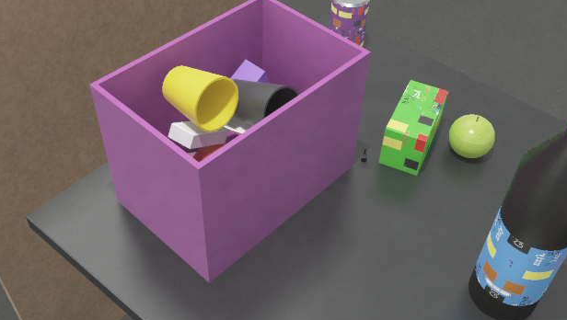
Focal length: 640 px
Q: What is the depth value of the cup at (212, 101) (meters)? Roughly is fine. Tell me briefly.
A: The cup at (212, 101) is at a depth of 0.85 meters.
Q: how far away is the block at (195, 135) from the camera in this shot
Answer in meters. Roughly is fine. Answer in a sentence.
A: Relative to the camera, the block at (195, 135) sits at a depth of 0.81 meters.
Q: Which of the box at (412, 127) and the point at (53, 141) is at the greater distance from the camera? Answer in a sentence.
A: Of the box at (412, 127) and the point at (53, 141), the one sitting further away is the point at (53, 141).
